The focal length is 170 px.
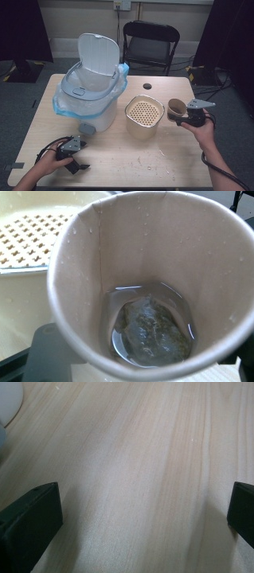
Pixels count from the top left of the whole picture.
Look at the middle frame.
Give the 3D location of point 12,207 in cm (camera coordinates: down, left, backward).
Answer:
(-8.5, 12.3, -18.6)

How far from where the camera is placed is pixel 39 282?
0.350ft

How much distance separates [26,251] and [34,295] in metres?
0.057

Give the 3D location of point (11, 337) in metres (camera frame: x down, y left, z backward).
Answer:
(0.059, 0.136, -0.205)

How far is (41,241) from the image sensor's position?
0.161 m

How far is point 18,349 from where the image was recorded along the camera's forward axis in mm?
195

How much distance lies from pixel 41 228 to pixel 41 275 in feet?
0.325

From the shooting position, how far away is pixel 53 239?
164mm

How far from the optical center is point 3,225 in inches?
6.96

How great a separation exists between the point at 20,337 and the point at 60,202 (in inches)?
6.46

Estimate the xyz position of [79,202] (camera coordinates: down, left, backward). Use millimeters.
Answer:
(-97, 55, -200)

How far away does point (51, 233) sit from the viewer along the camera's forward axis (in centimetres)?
17.1

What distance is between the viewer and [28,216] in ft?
0.630

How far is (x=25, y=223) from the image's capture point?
181 millimetres

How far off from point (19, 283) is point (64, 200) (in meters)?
0.135

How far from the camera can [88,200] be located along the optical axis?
197 mm

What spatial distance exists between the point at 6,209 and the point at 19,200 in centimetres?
1.6
